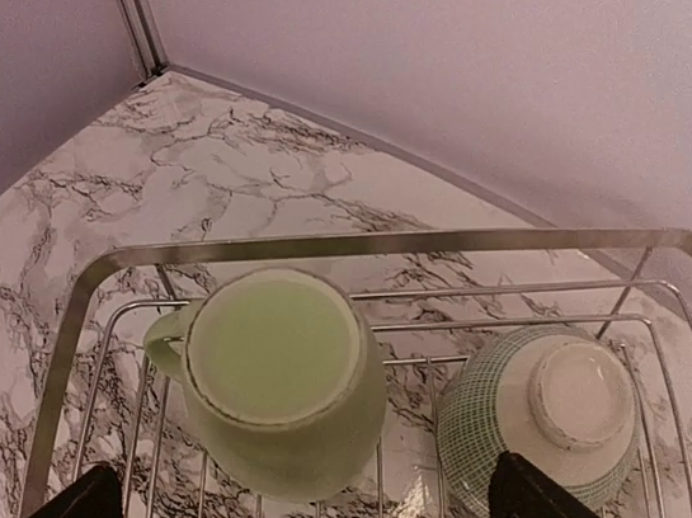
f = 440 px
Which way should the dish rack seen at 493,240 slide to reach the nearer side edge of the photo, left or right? right
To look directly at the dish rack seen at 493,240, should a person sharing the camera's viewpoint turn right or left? right
